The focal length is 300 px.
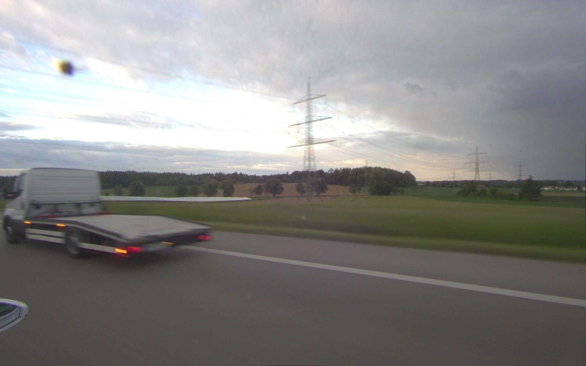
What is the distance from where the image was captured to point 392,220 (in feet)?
35.0

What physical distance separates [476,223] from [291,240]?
19.3 feet

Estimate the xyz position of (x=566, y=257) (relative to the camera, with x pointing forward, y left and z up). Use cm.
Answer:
(656, -598, -144)

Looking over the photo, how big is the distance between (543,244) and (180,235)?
30.5 feet

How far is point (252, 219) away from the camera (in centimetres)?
1380

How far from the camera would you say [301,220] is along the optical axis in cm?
1246

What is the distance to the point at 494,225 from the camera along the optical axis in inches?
366

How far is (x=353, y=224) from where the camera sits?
11.2 m

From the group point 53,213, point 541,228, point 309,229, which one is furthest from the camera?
point 309,229

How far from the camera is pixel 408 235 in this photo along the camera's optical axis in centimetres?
998

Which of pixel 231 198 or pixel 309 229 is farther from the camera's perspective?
pixel 231 198

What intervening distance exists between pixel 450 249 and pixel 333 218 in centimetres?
507

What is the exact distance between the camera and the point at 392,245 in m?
8.28

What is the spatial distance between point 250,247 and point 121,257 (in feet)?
9.98

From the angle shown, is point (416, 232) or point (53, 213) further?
point (416, 232)

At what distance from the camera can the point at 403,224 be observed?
418 inches

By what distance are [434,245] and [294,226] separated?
18.9 ft

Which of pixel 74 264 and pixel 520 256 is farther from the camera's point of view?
pixel 520 256

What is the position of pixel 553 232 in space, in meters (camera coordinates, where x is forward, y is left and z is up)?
(8.52, -7.39, -1.21)

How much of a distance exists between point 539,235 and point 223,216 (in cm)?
1226

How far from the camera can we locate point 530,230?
8.66 m

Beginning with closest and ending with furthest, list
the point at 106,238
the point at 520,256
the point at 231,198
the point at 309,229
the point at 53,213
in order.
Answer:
the point at 106,238 → the point at 520,256 → the point at 53,213 → the point at 309,229 → the point at 231,198

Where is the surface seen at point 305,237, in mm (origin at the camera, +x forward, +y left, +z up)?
(9838, -398, -1542)
